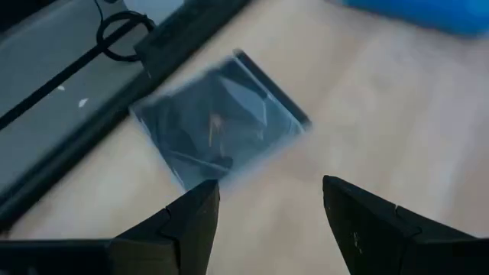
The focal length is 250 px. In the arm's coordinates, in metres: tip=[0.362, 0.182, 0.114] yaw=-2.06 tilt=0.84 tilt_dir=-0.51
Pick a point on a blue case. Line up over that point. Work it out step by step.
Blue case: at (457, 16)
Where the gripper would land: (256, 225)
Gap right in the picture ≈ 0.250 m
Gap up in the picture ≈ 0.242 m
Picture right, in the arm's axes = (cos(yaw), sin(yaw)) = (cos(-2.06), sin(-2.06)) = (-0.470, -0.883)
Picture up, in the arm's axes = (-sin(yaw), cos(yaw)) = (0.883, -0.470)
Move = gap right × picture right + gap up × picture up = 0.250 × (-0.470, -0.883) + 0.242 × (0.883, -0.470) = (0.096, -0.334) m
Goal = tip + move = (0.362, 0.182) + (0.096, -0.334) = (0.458, -0.152) m
Distance to move = √(0.096² + (-0.334)²) = 0.348 m
Lined up to begin with (within 0.02 m)? 0.348 ≥ 0.02, so no
